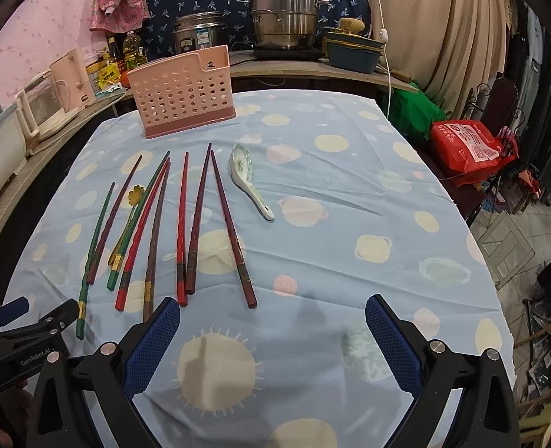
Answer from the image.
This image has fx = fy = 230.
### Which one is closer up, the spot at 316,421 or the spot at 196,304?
spot at 316,421

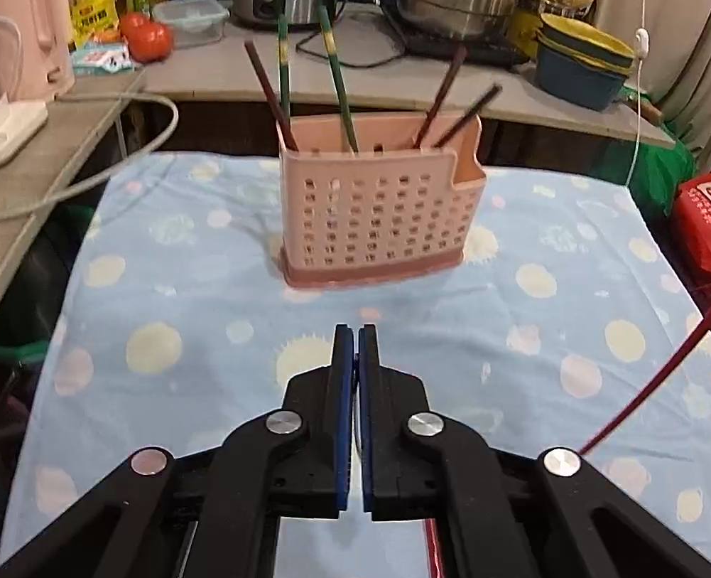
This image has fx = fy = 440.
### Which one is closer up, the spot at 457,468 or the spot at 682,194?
spot at 457,468

